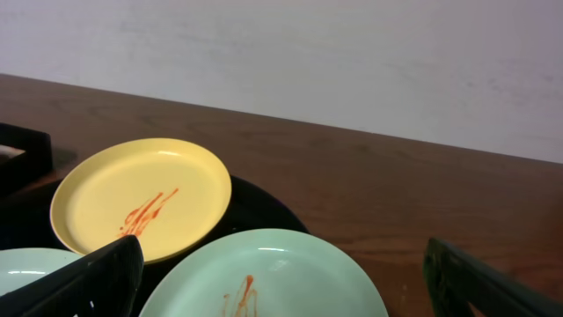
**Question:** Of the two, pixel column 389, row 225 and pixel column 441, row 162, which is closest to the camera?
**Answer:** pixel column 389, row 225

